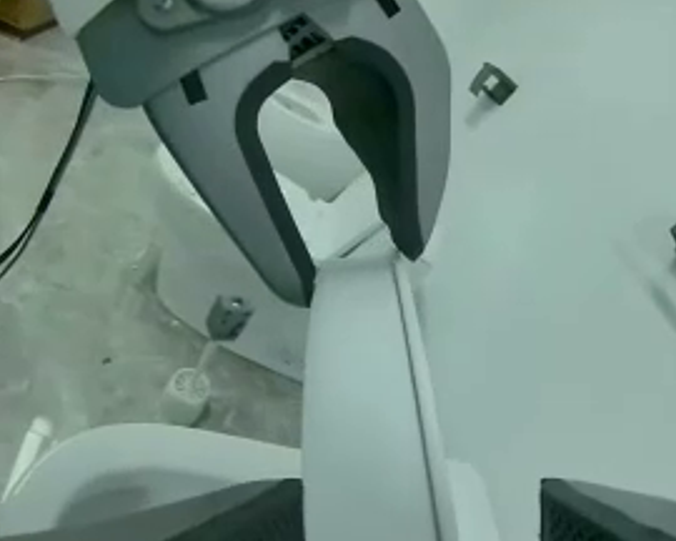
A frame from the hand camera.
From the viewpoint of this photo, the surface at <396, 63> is 0.131 metres away.
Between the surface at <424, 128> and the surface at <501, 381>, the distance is 0.754 metres.
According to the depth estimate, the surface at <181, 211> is 0.876 metres from the camera.
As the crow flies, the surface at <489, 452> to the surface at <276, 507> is 0.773 metres.
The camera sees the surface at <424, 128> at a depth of 0.144 metres.
